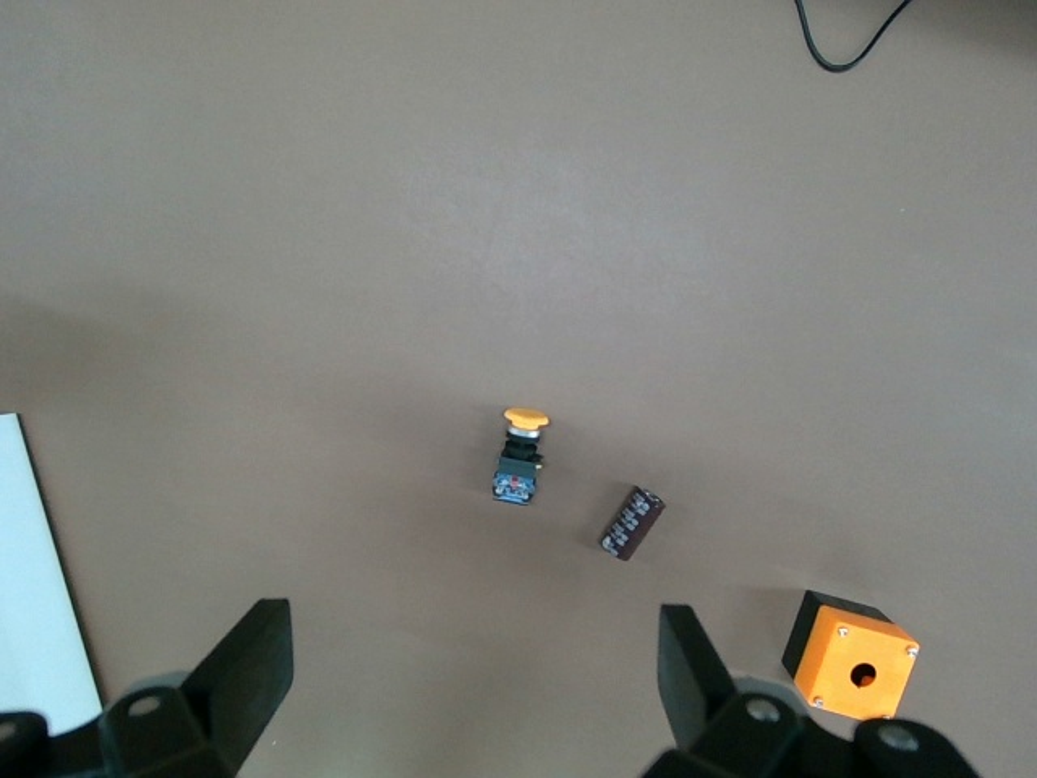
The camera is 0.56 m above the table.
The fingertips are 0.40 m off the table.
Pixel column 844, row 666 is 0.06 m above the table.
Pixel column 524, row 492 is 0.03 m above the table.
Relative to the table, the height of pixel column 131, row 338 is 0.00 m.
